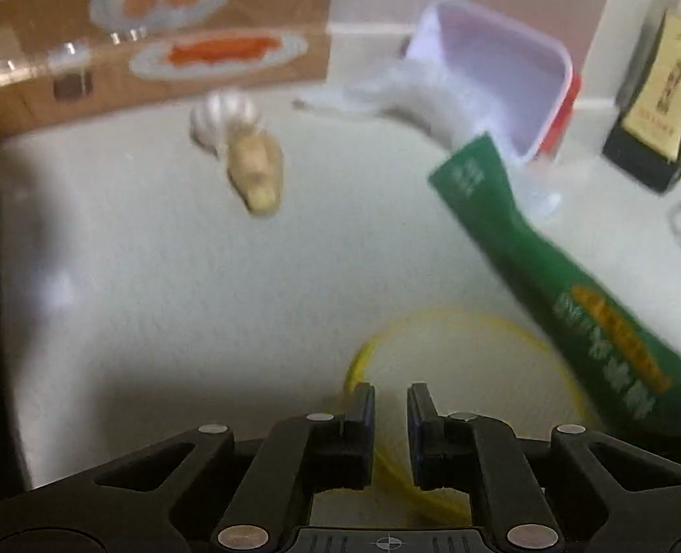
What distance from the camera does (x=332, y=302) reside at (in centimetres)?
25.2

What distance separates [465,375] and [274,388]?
0.090 m

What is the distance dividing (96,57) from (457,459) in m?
0.387

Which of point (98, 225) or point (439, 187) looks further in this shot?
point (439, 187)

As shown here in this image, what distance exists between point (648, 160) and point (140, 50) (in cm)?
47.7

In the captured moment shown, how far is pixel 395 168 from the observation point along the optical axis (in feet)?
1.187

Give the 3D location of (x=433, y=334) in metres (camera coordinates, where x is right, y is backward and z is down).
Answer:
(0.047, -0.244, 0.029)

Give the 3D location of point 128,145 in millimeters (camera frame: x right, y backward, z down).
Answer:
(-160, -337, -97)

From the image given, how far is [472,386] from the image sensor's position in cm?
22.2

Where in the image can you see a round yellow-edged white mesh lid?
(471, 362)

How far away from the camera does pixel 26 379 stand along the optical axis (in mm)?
187

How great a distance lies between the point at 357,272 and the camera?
27.1cm

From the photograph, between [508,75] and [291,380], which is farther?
[508,75]

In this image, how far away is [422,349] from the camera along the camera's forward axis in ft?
0.772

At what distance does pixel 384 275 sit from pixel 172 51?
10.51 inches

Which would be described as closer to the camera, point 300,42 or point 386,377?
point 386,377

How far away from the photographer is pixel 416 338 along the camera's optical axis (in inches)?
9.47

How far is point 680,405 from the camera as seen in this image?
18.2cm
